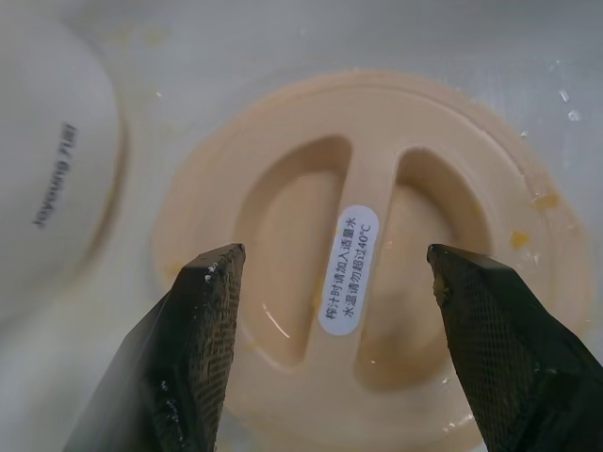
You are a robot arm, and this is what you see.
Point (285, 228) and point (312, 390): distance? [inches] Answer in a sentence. From point (285, 228) to point (312, 390) it is 2.0 inches.
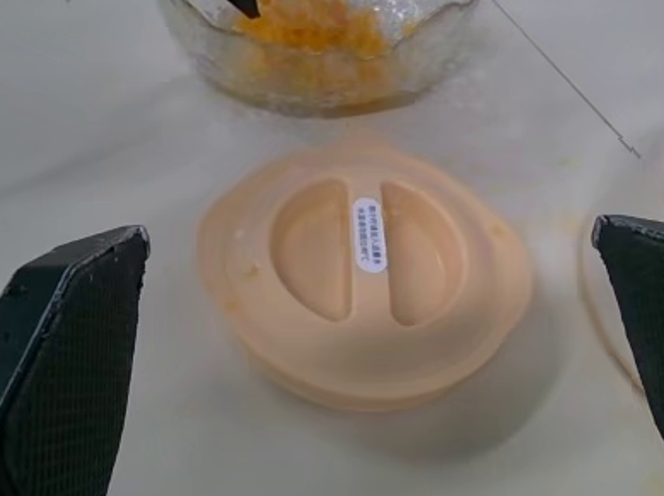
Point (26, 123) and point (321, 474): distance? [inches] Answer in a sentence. From point (26, 123) to point (321, 474) it is 9.3 inches.
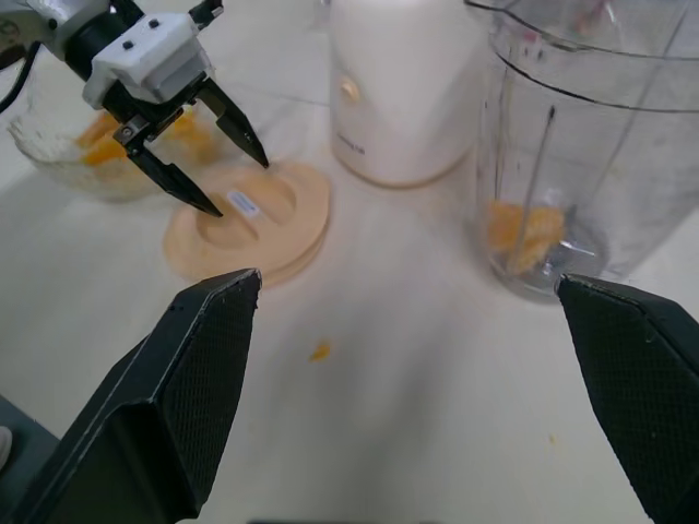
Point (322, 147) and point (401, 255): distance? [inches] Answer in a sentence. From point (322, 147) to point (401, 255) it is 5.9 inches.
